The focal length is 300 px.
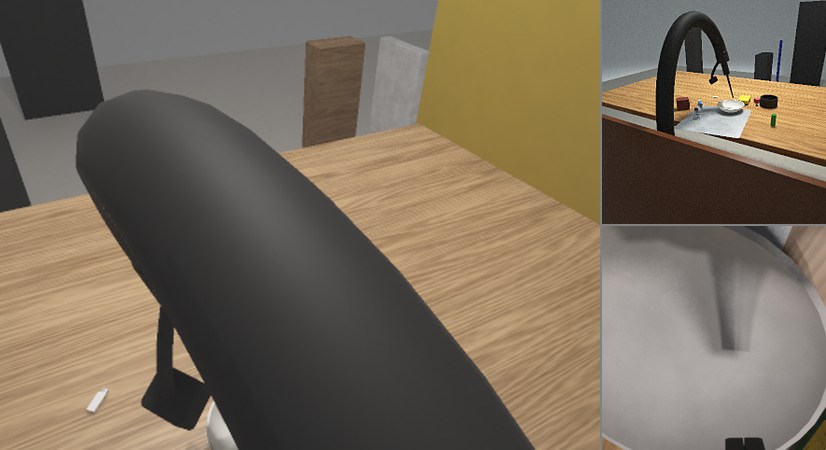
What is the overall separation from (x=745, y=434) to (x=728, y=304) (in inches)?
2.93

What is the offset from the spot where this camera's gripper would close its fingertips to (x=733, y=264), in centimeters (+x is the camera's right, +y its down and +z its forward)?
(-0.3, -7.4, 1.1)

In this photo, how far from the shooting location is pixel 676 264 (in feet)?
0.456

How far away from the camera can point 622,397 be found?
0.576ft

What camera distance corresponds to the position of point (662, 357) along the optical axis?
0.558 ft

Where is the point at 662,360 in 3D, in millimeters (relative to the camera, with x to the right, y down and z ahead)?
(-30, 13, 171)

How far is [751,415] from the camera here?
0.167 m

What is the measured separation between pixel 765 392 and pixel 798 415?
23 millimetres

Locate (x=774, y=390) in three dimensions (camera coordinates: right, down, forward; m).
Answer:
(0.033, 0.028, 0.158)

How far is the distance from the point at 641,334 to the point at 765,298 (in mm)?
72

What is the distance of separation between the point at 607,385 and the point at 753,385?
8.4cm

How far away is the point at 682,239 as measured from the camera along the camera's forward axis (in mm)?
124

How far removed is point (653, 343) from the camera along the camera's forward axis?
6.54 inches

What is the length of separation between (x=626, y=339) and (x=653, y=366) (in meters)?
0.022

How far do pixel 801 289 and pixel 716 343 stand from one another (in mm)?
61

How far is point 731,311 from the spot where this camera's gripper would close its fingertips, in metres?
0.063

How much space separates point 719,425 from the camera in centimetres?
17.5

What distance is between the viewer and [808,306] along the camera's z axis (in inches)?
4.62

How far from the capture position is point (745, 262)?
12.5cm

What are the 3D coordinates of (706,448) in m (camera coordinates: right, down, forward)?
(-0.004, 0.064, 0.173)
